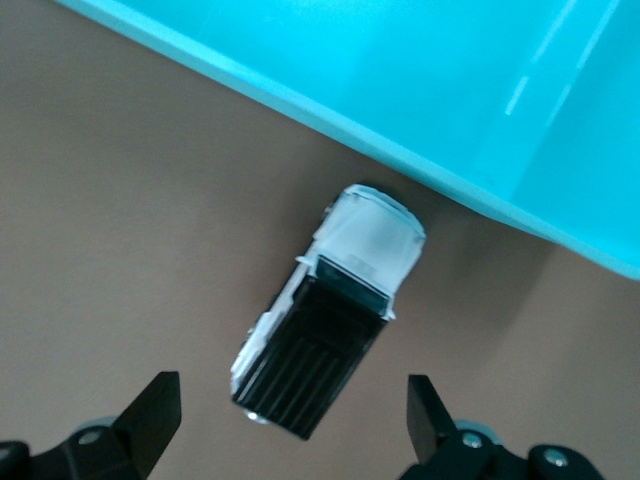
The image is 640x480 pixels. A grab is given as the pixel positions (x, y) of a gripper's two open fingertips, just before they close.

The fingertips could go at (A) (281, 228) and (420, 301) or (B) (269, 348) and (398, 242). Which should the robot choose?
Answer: A

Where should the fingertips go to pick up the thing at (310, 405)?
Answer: [[266, 258], [385, 347]]

